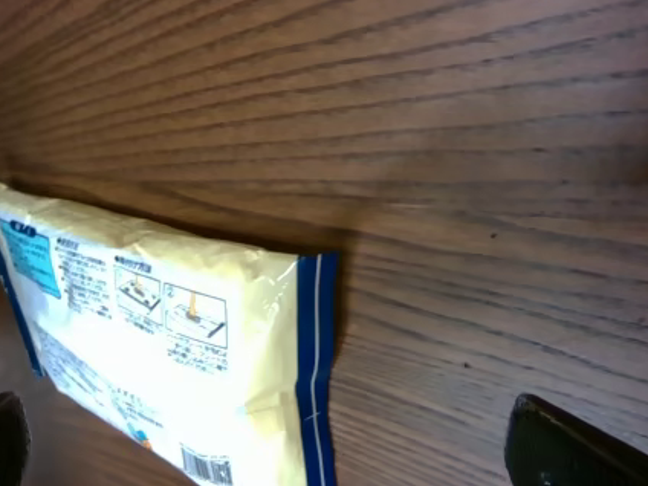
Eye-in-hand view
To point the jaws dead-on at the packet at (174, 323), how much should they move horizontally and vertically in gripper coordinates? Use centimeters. In the gripper frame, pointing the fingers straight at the packet at (174, 323) calls for a shift of 3.6 cm to the left and 4.2 cm down.
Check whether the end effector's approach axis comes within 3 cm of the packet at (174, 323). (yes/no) no
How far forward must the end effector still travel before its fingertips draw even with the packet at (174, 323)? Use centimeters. Along the gripper's pointing direction, the packet at (174, 323) lies ahead of the fingertips by 9.5 cm.
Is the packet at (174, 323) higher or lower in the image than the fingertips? In the image, the packet at (174, 323) appears higher than the fingertips.
